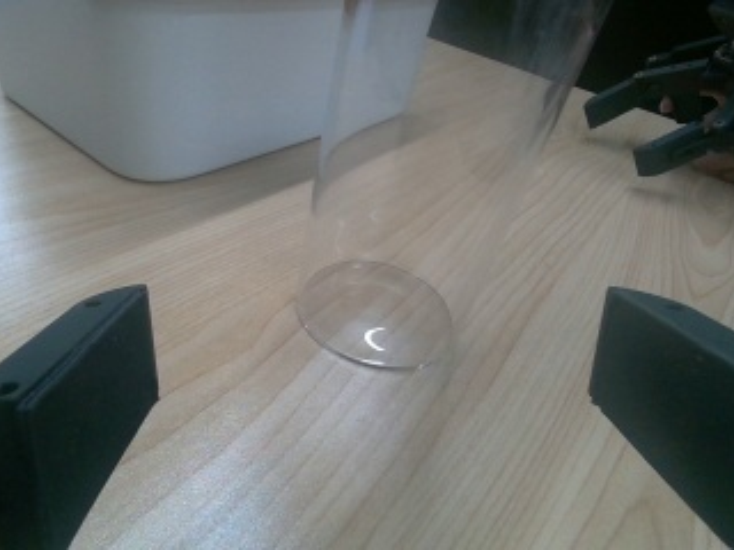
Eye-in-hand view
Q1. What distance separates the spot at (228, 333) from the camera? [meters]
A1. About 0.177 meters.

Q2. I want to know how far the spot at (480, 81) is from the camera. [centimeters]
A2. About 12.3 centimeters.

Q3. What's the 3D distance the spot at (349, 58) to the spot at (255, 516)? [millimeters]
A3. About 124 millimeters.

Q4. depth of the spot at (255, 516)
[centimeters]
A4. About 12.9 centimeters.

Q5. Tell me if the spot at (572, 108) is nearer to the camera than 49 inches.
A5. Yes.

